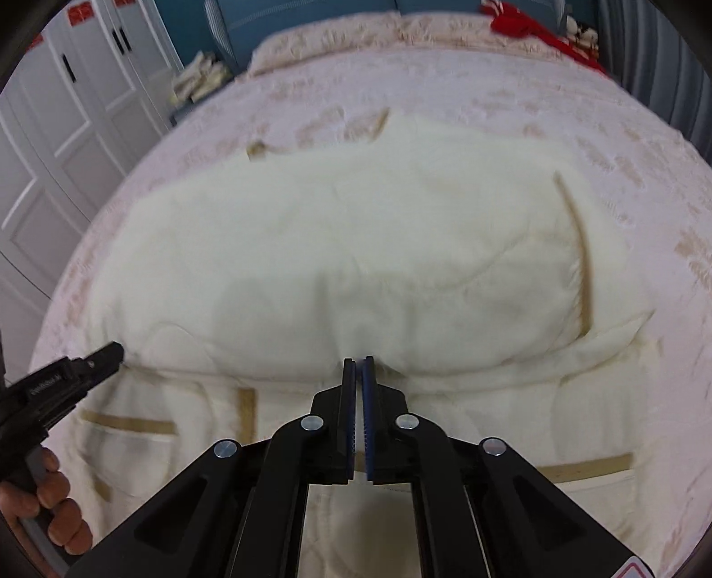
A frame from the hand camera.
farther one between the spot at pixel (405,339) and the spot at pixel (145,329) = The spot at pixel (145,329)
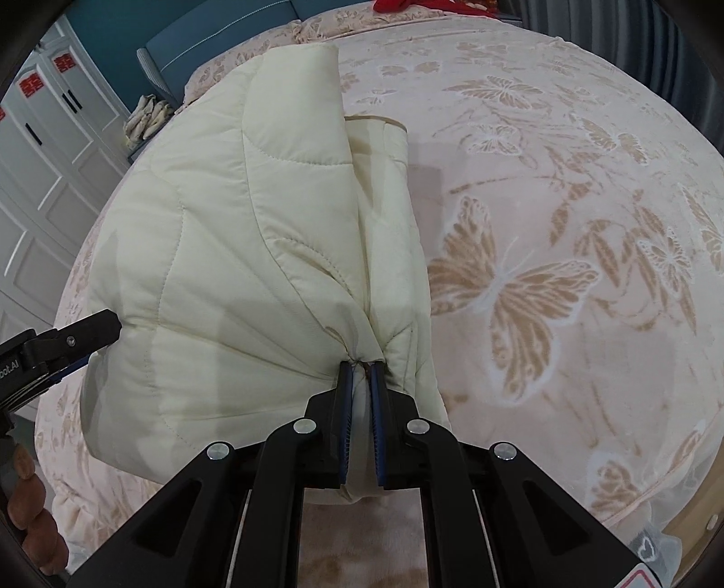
farther one between the spot at pixel (239,187) and the spot at pixel (515,181) = The spot at pixel (515,181)
